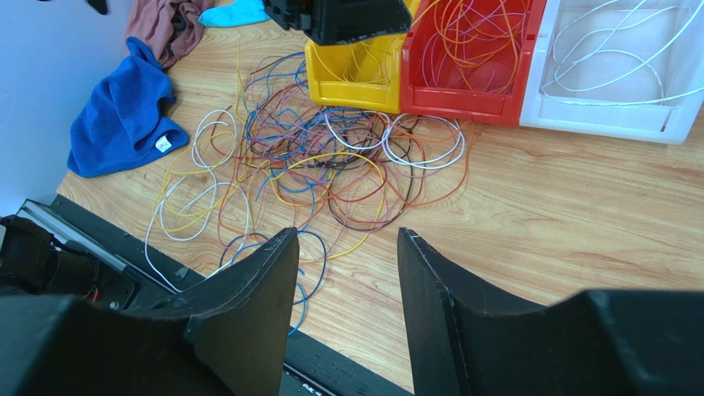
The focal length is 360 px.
1. Relative to my fingertips, how far to the side is the yellow bin at pixel (353,70)?
0.007 metres right
2. For alignment with the white bin at pixel (602,36), what lateral step should the arm take?
Options: 0.265 metres right | 0.265 metres left
0.265 metres right
3. Lateral shift needed to align the end effector with the red bin at pixel (470,39)?
Options: 0.147 metres right | 0.147 metres left
0.147 metres right
4. distance from camera to the yellow bin at pixel (353,70)?
Options: 0.467 metres | 1.320 metres | 0.278 metres | 0.785 metres
0.467 metres
